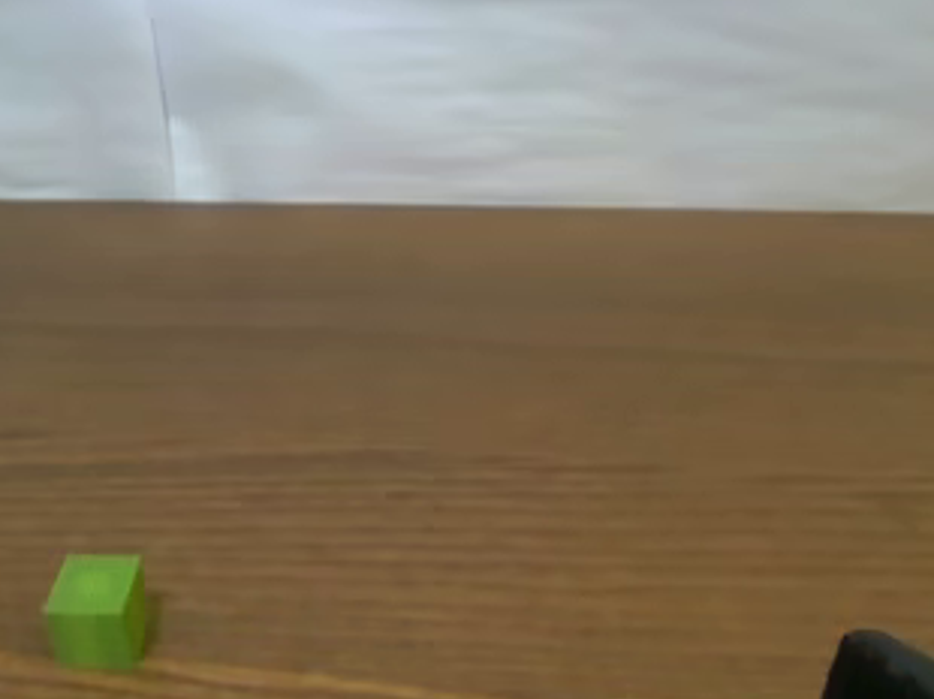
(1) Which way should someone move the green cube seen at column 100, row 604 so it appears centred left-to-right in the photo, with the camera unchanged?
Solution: Right.
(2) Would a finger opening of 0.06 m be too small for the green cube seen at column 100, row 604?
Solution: No.
